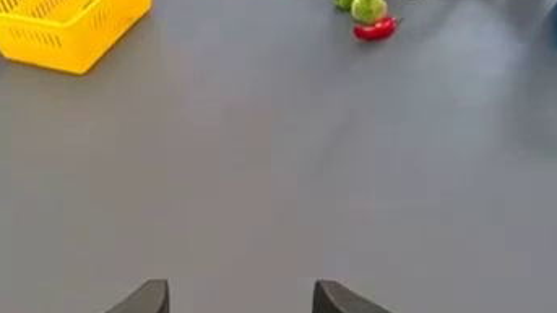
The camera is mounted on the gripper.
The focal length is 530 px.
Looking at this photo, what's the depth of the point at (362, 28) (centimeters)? That's 48.0 cm.
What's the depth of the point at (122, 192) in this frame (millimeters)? That's 347 mm.
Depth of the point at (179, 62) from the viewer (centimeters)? The camera is 45.7 cm from the point at (179, 62).
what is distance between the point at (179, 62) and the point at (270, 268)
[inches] About 8.9 in, straight-line.
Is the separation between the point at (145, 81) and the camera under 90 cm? Yes
